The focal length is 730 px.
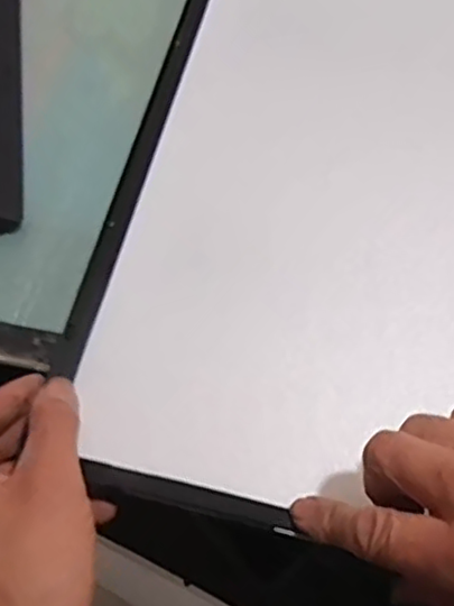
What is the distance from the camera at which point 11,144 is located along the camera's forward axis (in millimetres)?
450

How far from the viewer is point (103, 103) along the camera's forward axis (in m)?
0.457

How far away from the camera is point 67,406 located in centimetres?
33.6

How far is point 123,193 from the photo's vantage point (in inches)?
16.31

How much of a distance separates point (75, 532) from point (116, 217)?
0.181m

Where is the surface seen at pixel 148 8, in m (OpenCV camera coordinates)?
(-0.054, -0.198, 0.504)

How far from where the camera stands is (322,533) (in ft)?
1.013

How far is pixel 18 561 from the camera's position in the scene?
279mm

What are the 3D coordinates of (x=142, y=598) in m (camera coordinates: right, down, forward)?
(-0.066, 0.231, 0.558)

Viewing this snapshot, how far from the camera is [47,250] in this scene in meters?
0.426

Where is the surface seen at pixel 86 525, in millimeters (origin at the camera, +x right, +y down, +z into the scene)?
(-59, 94, 301)

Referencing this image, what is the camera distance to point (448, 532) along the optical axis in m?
0.264

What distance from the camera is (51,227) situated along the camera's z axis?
0.434 meters
